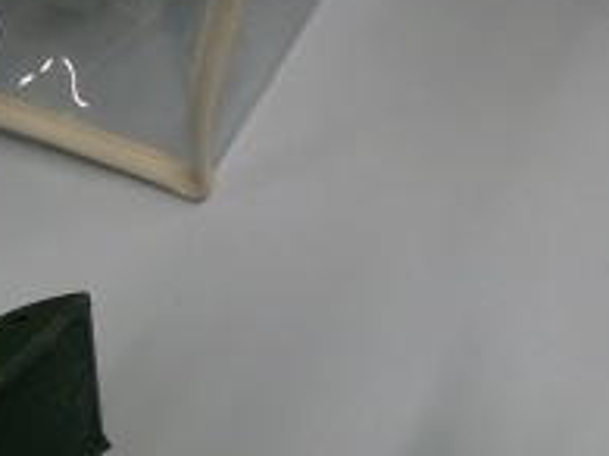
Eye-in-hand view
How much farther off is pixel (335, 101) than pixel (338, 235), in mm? 41 millimetres
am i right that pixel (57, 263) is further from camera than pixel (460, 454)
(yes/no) Yes
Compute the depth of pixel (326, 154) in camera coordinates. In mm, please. 244 millimetres
